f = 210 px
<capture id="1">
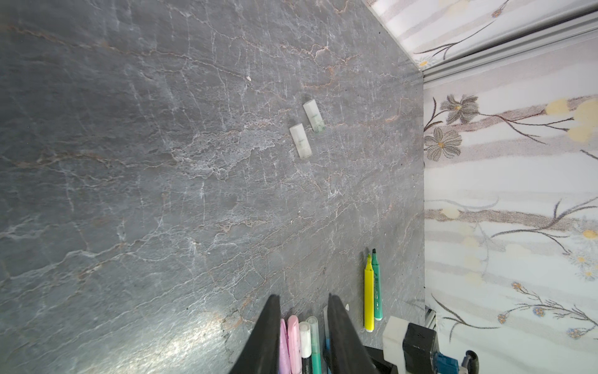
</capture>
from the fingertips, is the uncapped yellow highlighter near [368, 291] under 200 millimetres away Nope.
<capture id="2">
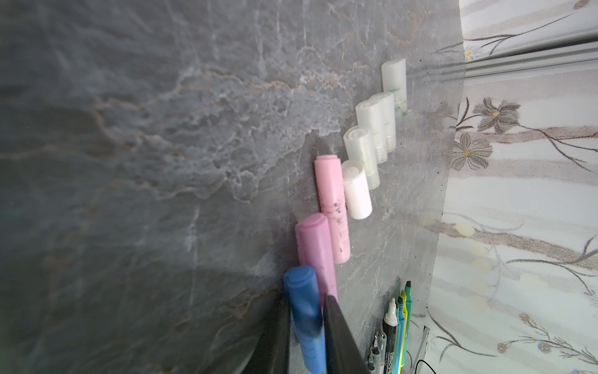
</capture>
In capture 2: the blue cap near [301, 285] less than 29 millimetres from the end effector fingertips Yep.
